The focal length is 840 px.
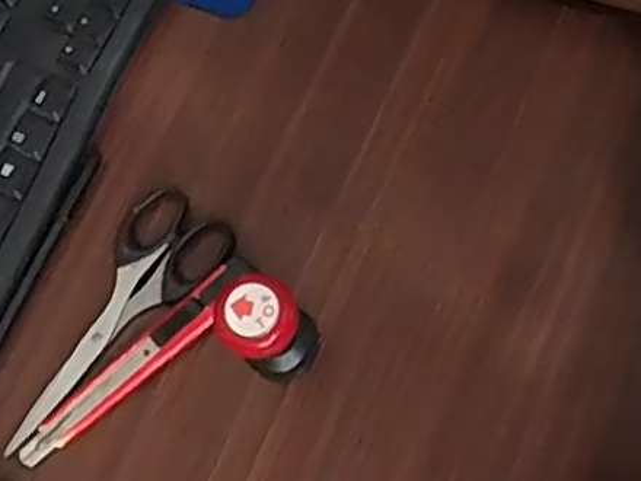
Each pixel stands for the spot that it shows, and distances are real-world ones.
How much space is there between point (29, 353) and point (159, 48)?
0.181m

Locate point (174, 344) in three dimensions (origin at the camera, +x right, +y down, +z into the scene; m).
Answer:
(-0.073, 0.052, 0.422)

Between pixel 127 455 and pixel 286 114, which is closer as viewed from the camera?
pixel 127 455

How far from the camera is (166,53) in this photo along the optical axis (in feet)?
1.566

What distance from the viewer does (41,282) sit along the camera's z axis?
45.3 centimetres

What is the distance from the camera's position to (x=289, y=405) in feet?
1.352

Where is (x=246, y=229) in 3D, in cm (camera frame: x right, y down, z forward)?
(-3.9, -0.6, 44.5)

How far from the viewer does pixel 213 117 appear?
1.548 ft

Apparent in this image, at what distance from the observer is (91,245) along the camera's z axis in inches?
18.13

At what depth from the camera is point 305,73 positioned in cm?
47.9

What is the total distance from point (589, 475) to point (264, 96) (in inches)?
11.04

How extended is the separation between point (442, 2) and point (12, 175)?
9.98 inches

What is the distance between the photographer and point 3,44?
470 millimetres

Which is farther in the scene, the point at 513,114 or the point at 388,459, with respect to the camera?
the point at 513,114

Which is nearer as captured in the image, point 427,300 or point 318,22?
point 427,300

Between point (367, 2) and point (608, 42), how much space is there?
135mm

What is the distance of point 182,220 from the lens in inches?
17.55

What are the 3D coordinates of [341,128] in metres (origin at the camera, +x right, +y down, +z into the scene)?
(0.012, -0.062, 0.469)

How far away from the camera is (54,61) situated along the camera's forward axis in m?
0.467

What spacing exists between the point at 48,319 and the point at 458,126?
24.4 cm

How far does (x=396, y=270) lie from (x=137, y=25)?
0.200 m
